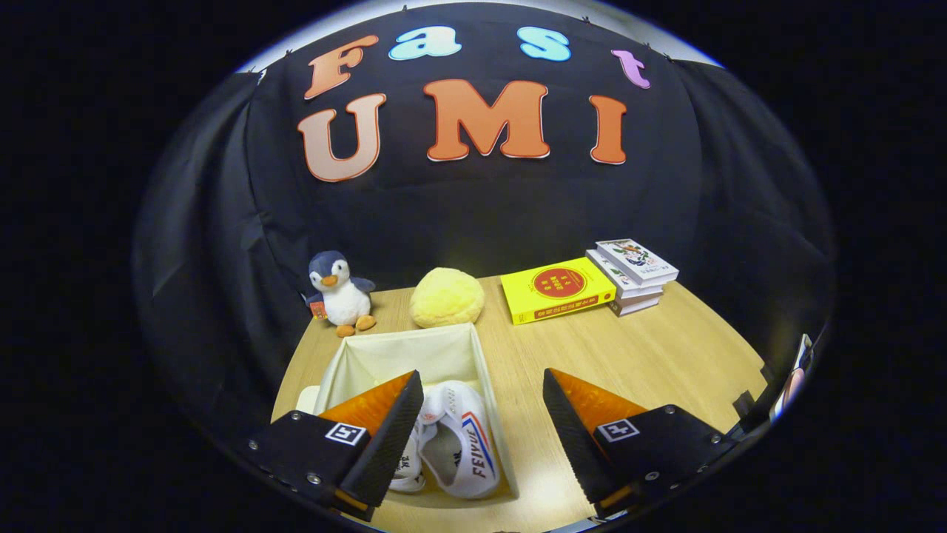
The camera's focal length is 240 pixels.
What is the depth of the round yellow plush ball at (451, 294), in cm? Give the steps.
Real span ≈ 16.3 cm
Edge pixels: (410, 300), (483, 291)
Apparent span = √((483 − 410)² + (300 − 291)²) = 74 px
Distance = focal length × real span / apparent span = 240 × 16.3 / 74 = 52.9 cm
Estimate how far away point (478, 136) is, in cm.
57.0
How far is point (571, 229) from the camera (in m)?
0.759
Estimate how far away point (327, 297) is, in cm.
50.5
